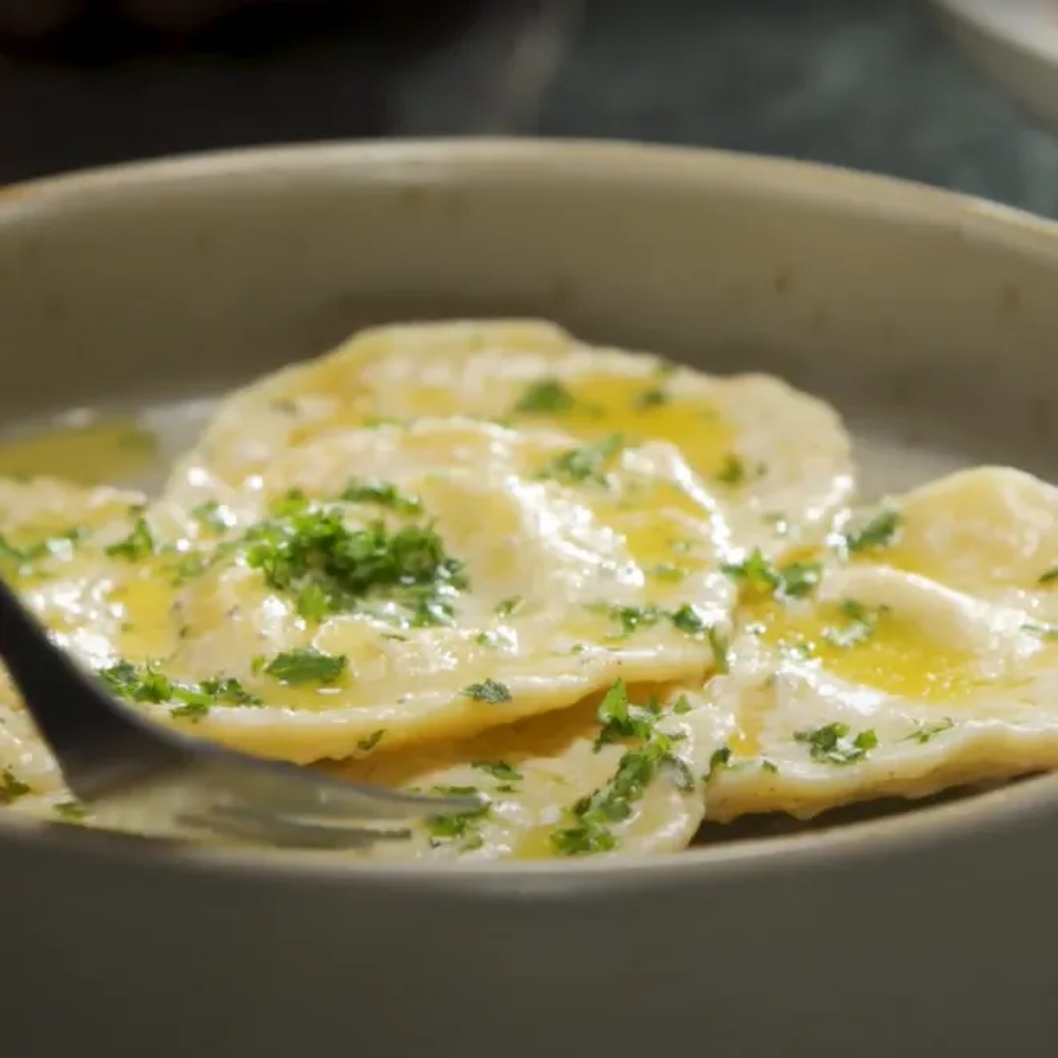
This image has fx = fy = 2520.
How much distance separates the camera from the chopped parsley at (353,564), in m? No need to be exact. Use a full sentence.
The chopped parsley at (353,564) is at a depth of 0.42 meters.
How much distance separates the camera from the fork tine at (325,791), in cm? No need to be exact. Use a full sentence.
In camera coordinates, the fork tine at (325,791) has a depth of 34 centimeters.
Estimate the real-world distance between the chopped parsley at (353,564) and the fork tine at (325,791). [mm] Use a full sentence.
The chopped parsley at (353,564) and the fork tine at (325,791) sit about 87 millimeters from each other.
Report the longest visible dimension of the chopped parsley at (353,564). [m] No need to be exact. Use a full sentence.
The real-world length of the chopped parsley at (353,564) comes to approximately 0.04 meters.
